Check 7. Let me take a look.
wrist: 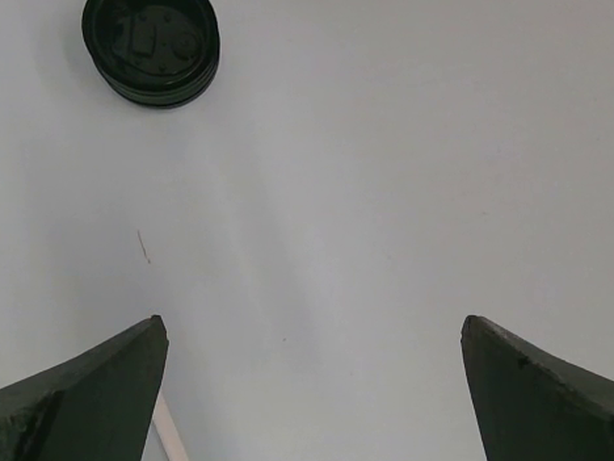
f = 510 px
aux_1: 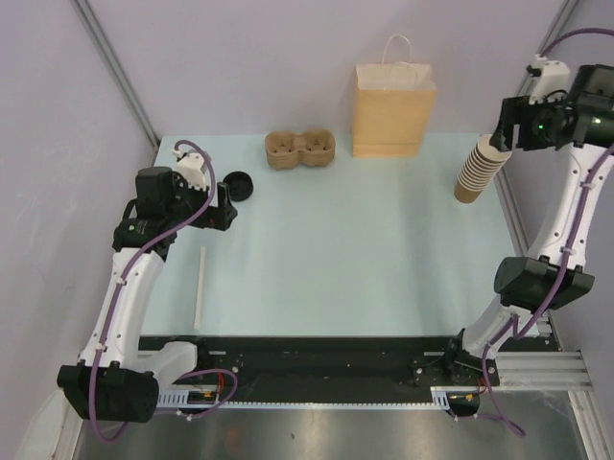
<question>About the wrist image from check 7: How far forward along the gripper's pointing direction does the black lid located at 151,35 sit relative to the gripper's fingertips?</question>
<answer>~283 millimetres.</answer>
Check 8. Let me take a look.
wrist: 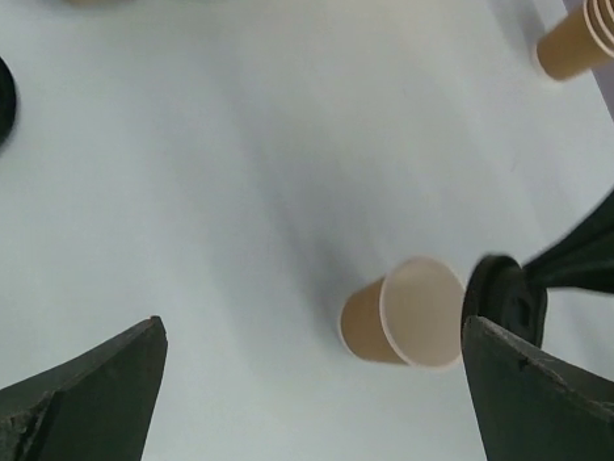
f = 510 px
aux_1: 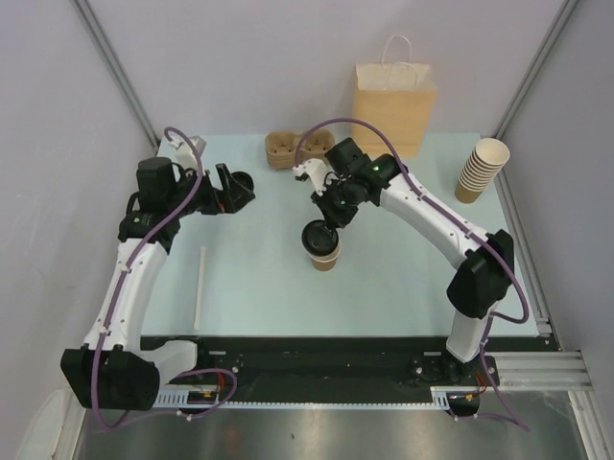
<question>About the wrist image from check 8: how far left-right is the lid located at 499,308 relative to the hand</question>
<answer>108 millimetres to the right.</answer>
